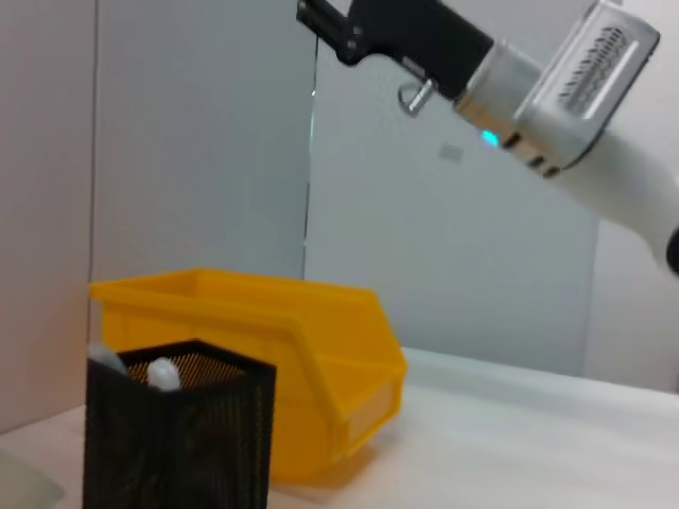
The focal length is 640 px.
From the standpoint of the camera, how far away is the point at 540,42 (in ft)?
2.810

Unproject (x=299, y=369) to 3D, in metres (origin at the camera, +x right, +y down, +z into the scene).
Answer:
(-0.021, 0.074, 0.426)

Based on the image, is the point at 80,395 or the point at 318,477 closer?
the point at 318,477

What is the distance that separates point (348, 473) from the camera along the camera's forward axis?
47.6 cm

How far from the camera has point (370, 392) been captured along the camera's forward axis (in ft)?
1.549

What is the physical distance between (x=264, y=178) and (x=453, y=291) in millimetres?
309

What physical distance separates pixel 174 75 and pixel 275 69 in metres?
0.199

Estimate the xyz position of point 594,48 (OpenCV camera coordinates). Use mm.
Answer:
(146, -117, 365)

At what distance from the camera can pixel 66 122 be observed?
21.01 inches

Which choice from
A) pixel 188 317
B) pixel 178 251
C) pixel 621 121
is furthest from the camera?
pixel 621 121

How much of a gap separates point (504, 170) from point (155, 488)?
2.285 ft

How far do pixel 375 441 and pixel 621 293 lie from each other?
20.62 inches

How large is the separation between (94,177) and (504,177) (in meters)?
0.543

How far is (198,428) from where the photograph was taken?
1.016 ft

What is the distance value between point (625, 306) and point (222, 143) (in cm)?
58.9

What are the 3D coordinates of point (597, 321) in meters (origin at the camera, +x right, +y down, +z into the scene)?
(0.367, 0.089, 0.902)

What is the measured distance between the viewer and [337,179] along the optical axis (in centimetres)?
92.4

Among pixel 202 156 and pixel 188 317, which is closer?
pixel 188 317

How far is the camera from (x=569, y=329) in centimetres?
88.5

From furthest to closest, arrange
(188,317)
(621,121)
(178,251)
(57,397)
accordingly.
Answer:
(621,121) → (178,251) → (57,397) → (188,317)

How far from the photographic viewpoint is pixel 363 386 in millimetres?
535

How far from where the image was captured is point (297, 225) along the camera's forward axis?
35.98 inches

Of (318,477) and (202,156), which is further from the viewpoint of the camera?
(202,156)
